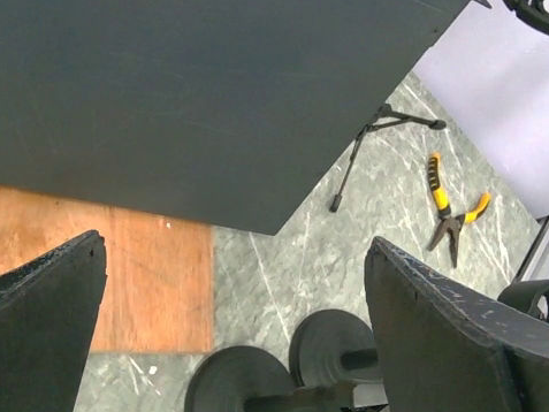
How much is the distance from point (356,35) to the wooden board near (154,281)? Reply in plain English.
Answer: They're about 27.3 cm apart.
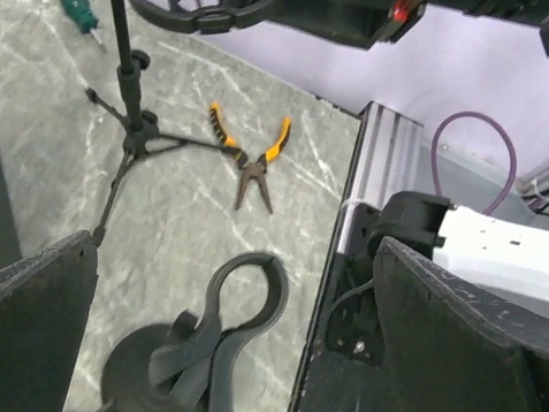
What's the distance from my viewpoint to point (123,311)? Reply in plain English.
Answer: Roughly 49.5 cm from the viewpoint.
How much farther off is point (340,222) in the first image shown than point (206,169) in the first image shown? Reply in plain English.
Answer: It's 17.8 cm farther away.
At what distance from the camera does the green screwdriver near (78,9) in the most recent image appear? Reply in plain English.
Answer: Close to 61.3 cm.
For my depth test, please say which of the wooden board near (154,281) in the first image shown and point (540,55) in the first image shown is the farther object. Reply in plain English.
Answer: Looks like point (540,55) in the first image shown.
